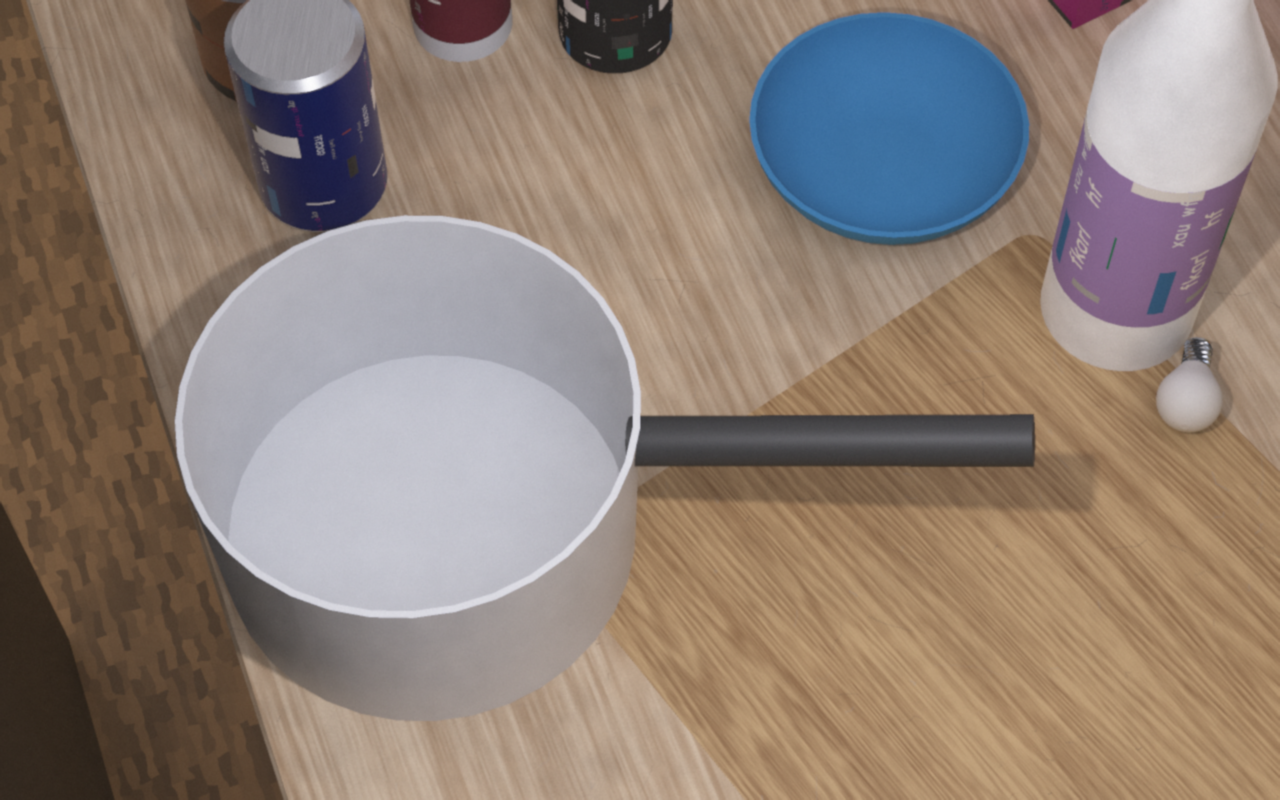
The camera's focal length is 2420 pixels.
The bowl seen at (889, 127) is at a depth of 125 cm.
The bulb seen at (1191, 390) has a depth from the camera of 114 cm.
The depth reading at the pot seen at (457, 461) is 115 cm.
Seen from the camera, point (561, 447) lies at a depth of 116 cm.
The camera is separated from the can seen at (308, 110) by 114 cm.
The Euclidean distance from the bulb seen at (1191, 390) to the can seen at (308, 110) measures 44 cm.
